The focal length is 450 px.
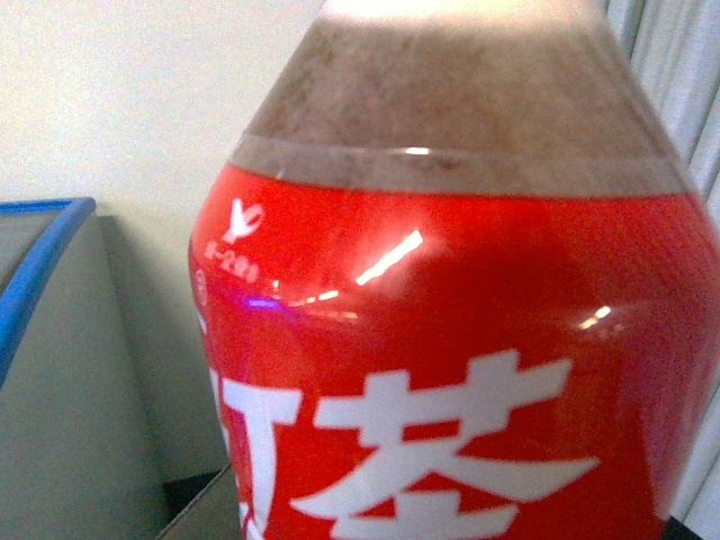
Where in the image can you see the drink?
(450, 339)

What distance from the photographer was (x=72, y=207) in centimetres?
66.7

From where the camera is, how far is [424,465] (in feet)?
0.392

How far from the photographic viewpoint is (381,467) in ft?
0.391

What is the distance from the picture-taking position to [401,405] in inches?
4.95

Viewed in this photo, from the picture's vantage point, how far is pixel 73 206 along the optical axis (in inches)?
26.51
